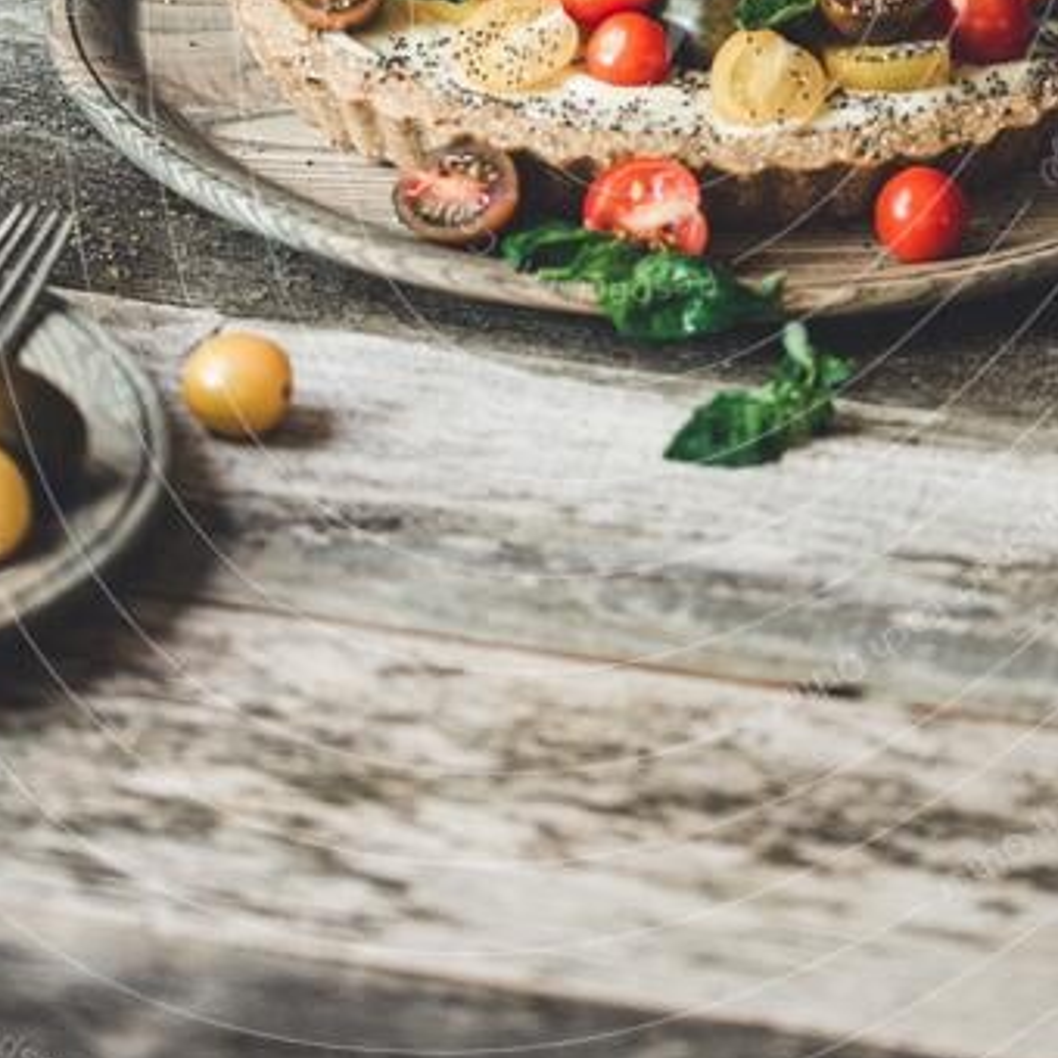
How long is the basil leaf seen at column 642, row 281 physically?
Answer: approx. 68 millimetres
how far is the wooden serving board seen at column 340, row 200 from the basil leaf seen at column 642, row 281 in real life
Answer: approx. 96 millimetres
